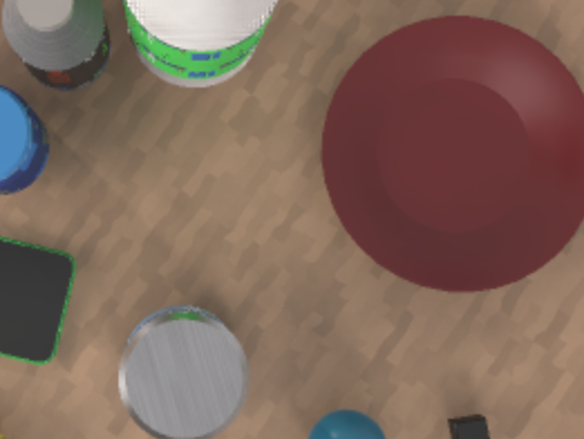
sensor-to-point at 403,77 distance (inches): 34
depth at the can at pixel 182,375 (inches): 29
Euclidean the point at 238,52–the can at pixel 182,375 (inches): 7
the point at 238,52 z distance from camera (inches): 29
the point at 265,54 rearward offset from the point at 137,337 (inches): 5
